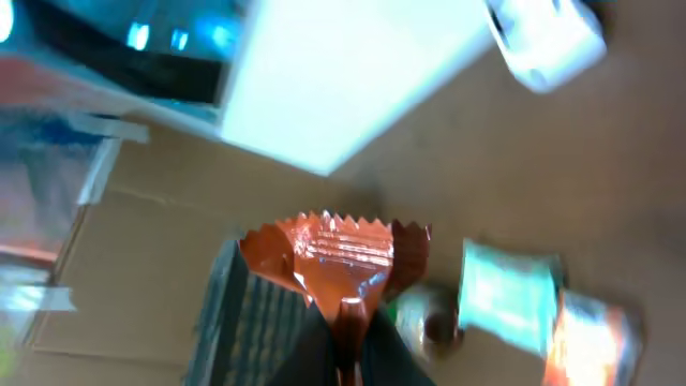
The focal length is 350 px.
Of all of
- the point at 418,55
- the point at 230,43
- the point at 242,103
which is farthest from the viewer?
the point at 242,103

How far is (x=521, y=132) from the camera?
454mm

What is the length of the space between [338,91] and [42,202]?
0.720 metres

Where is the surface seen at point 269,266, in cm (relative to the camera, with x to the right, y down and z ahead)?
(-1.9, 2.0, 9.3)

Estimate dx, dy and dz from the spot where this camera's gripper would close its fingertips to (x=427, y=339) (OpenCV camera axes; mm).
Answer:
(107, 146, 330)

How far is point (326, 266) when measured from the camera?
88 millimetres

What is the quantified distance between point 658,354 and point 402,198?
441mm

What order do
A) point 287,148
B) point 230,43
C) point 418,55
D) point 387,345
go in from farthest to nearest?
point 287,148, point 230,43, point 418,55, point 387,345

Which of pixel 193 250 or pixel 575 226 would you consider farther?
pixel 193 250

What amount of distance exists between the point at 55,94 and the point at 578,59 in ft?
3.557

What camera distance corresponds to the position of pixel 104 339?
2.524ft

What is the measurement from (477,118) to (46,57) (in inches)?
39.15

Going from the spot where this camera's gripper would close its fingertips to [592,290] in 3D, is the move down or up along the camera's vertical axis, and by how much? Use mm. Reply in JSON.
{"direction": "down", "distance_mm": 58}

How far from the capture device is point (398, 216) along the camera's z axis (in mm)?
676

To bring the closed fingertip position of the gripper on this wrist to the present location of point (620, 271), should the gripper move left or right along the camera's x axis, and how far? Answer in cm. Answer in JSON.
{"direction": "right", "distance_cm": 25.1}

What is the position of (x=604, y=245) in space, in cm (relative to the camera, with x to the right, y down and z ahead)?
(25.0, 5.1, 32.6)

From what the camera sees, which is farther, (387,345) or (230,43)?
(230,43)

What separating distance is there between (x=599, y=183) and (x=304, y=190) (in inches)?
32.19

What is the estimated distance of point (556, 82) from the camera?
16.77 inches

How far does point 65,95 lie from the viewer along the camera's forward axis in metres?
0.862

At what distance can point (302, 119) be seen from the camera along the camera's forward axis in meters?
0.859

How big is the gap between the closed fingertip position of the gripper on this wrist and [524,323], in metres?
0.338

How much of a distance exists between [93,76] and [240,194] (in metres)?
0.471

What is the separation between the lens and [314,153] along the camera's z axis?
1.012 m

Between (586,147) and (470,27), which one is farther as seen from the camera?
(470,27)

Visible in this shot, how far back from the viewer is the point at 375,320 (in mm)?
74

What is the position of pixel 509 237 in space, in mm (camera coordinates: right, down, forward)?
(208, 56, 425)
